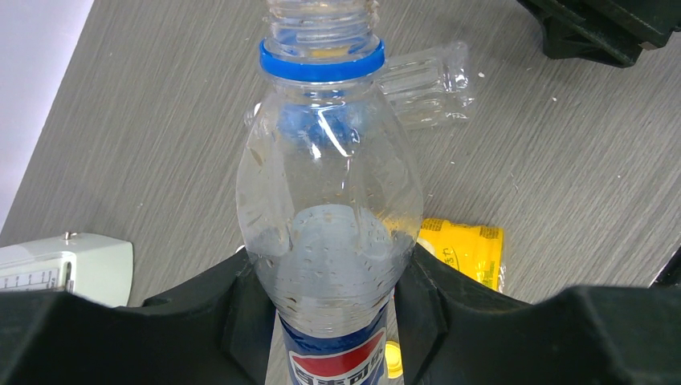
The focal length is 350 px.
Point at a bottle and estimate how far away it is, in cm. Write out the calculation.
Location: (424, 80)
Opposite edges: (385, 96), (469, 79)
Size in pixels = sqrt((469 - 385)**2 + (96 - 79)**2) = 86 px
Actual size ~ 6.4 cm
Depth = focal length * actual size / size in pixels = 350 * 6.4 / 86 = 26.0 cm
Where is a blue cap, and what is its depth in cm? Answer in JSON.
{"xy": [316, 72], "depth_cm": 7.2}
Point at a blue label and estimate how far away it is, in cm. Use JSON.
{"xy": [341, 360], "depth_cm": 11.1}
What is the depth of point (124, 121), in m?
0.45
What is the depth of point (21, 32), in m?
0.45
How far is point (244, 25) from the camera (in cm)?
39.1
